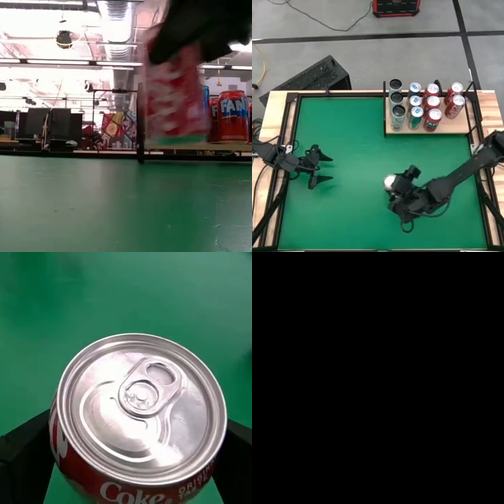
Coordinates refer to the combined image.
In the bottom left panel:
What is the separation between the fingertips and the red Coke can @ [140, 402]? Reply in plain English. The red Coke can @ [140, 402] is located 3.2 cm from the end effector's fingertips.
